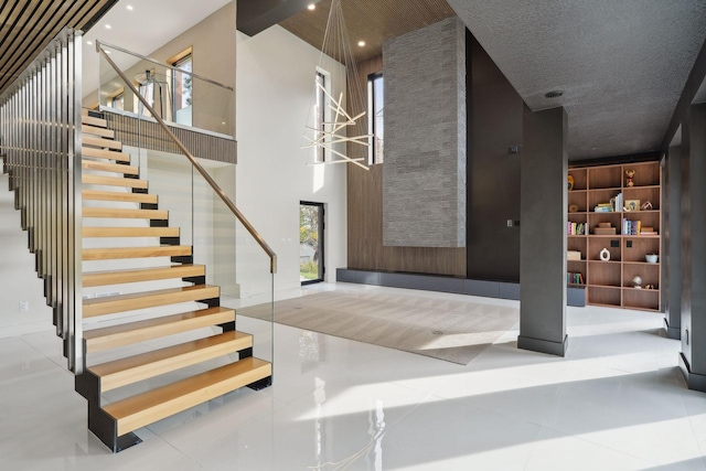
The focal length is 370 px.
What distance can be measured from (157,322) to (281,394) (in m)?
1.23

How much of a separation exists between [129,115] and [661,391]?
7.29m

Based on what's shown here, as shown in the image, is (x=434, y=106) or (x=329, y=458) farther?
(x=434, y=106)

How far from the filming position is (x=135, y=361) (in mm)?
2773

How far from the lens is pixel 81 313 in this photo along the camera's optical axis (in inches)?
103

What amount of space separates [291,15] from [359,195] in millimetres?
4477

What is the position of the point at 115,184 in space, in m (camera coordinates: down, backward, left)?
(-0.59, -4.28, 2.77)

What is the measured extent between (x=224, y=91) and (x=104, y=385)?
20.6 feet

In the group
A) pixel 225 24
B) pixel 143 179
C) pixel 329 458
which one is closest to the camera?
pixel 329 458

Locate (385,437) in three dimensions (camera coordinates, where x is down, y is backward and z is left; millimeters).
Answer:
(1354, -2465, -218)

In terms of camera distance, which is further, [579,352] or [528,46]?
[579,352]

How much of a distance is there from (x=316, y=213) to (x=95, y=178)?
6025 mm

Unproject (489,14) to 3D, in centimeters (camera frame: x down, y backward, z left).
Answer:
(-138, -231, -85)

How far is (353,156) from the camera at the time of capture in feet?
33.5

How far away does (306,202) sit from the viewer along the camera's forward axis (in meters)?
9.44

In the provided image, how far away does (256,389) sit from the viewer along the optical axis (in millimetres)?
3203

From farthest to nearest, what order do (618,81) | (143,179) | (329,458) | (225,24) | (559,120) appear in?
(225,24), (143,179), (559,120), (618,81), (329,458)

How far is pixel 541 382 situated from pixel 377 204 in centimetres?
680

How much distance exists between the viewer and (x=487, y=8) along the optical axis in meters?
2.24

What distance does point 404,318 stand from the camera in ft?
18.8

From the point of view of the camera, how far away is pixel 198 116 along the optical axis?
6.91 m

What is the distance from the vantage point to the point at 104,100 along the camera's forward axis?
5.67 metres

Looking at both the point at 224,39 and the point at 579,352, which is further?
the point at 224,39
